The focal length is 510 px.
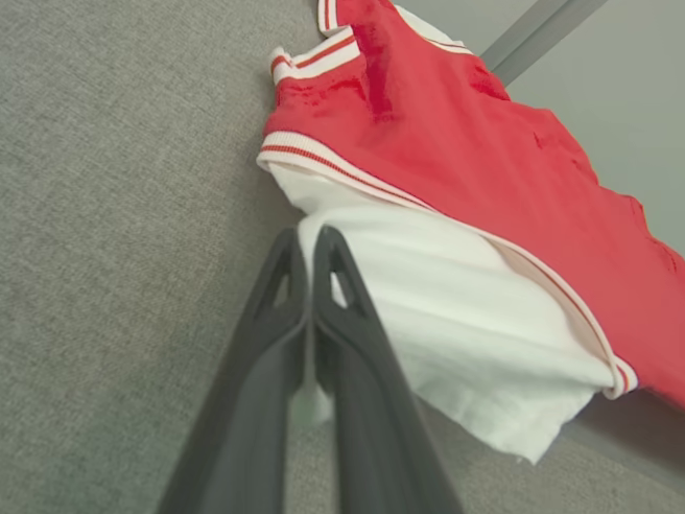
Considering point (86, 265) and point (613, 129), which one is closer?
point (86, 265)

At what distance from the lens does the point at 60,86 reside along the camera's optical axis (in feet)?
0.497

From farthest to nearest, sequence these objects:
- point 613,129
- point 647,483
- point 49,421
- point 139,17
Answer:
point 613,129 → point 647,483 → point 139,17 → point 49,421

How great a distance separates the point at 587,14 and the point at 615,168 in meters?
0.235

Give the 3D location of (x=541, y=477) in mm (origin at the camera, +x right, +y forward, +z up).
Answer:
(75, 208, -84)

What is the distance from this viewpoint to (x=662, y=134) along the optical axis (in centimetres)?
74.2

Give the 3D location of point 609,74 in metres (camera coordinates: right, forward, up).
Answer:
(0.357, 0.695, 0.245)

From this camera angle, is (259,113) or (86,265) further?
(259,113)

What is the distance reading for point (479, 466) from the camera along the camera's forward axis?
192mm

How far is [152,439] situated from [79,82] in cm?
11.4

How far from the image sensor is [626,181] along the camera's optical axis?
0.800m

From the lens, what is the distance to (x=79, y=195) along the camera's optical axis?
0.461 ft

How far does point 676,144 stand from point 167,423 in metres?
0.831

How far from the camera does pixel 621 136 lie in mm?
750

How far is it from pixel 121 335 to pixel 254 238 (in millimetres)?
57

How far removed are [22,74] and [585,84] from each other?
2.449 ft

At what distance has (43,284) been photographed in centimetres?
12.5

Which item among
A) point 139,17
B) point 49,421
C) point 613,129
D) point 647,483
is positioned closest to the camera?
point 49,421

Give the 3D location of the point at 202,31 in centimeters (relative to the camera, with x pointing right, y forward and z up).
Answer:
(-6.0, 20.9, 9.7)

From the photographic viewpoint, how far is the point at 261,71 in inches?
8.76

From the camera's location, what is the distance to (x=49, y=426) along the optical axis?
116 mm

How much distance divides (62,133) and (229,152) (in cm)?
5.8

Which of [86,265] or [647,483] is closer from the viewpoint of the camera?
[86,265]
